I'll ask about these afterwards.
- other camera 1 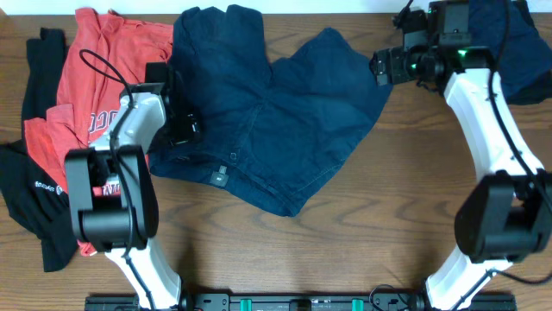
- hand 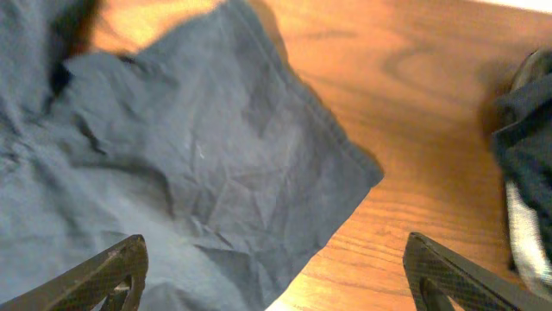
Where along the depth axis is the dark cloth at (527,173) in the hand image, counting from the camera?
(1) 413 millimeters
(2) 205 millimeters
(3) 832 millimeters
2
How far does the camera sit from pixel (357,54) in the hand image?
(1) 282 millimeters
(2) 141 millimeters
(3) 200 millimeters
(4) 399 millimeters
1
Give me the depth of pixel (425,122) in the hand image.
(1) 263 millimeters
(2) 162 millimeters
1
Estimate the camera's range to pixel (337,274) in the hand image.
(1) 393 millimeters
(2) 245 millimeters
2
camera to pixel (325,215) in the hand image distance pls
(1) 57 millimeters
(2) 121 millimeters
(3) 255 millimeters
3
